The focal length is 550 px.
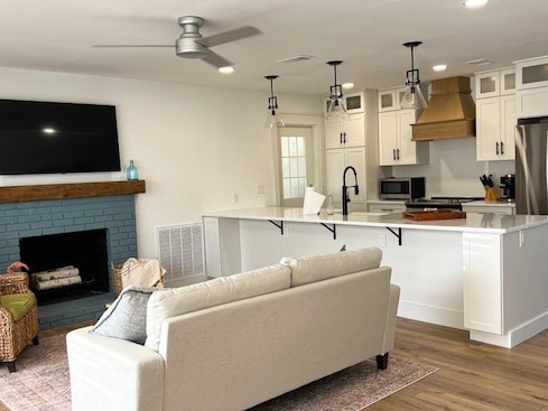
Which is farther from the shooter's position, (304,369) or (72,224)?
(72,224)

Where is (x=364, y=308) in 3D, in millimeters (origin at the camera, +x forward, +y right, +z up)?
(3416, 560, -636)

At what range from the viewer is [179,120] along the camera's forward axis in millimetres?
6429

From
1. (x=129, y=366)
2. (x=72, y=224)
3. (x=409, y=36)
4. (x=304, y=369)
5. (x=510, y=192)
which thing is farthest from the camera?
(x=510, y=192)

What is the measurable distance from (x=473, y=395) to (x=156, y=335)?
6.41 ft

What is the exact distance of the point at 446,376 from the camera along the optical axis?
11.7 feet

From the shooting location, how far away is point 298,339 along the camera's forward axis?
3.04 metres

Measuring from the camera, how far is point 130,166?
5941 millimetres

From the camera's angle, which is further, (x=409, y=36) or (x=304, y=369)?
(x=409, y=36)

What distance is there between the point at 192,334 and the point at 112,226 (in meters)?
3.55

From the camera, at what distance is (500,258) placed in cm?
394

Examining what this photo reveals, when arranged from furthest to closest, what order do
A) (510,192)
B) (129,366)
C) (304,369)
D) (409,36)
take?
(510,192) > (409,36) > (304,369) > (129,366)

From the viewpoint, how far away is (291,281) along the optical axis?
3.02 meters

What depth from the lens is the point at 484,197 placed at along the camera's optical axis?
7.01 meters

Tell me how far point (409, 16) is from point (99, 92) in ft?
11.0

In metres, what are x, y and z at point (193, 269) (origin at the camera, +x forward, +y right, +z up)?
(6.60, -0.96, -0.76)

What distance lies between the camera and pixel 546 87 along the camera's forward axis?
5.68 meters

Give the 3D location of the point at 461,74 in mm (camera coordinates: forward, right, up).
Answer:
(6591, 2219, 1555)

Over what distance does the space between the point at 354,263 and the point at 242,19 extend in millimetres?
1802

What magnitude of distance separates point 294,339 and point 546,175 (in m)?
3.98

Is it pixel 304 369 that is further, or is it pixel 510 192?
pixel 510 192

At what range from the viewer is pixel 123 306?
8.75ft

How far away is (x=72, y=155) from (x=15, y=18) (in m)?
2.13
